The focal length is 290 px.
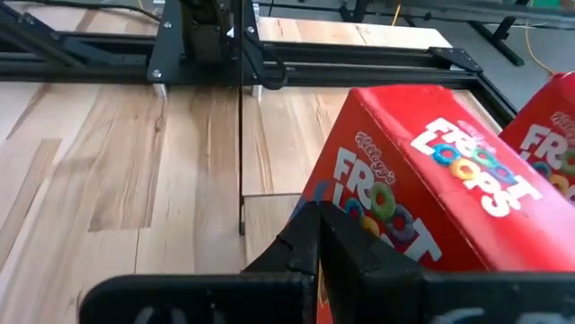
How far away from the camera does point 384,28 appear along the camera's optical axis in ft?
1.671

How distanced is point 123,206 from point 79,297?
69 millimetres

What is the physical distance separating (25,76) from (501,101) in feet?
1.847

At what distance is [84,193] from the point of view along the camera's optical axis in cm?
23.4

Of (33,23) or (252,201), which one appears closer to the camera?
(252,201)

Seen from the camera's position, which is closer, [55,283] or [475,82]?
[55,283]

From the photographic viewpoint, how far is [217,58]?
32.6 centimetres

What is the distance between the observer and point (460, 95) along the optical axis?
0.405 m

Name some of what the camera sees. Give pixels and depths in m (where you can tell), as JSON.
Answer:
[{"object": "tilted red cardboard cereal box", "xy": [422, 188]}, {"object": "light wooden counter", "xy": [99, 143], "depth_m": 0.268}]

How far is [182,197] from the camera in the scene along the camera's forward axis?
24.5cm

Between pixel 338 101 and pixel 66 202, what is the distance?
291 mm

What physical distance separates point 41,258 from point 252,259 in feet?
0.475

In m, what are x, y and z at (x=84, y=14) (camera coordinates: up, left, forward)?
(0.205, 0.289, 0.401)

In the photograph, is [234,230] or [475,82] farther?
[475,82]

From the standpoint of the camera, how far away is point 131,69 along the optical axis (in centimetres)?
31.9

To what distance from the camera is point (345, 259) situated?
69mm

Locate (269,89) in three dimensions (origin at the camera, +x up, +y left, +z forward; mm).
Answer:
(87, 28, 346)

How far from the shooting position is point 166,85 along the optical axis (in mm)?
332
